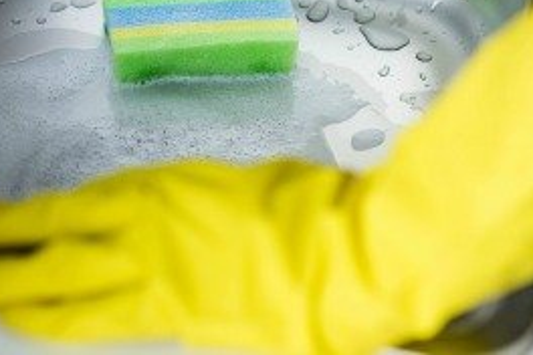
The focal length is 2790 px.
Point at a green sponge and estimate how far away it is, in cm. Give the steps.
Location: (198, 23)
Opposite edges: (105, 23), (295, 21)
Size in pixels = √((295 - 105)² + (23 - 21)²) = 190 px
Physical size ≈ 9.3 cm
Depth = focal length · physical size / size in pixels = 2790 · 9.3 / 190 = 136.6 cm
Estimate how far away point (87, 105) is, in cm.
135.0
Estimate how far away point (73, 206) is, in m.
1.060
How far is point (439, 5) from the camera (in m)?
1.412
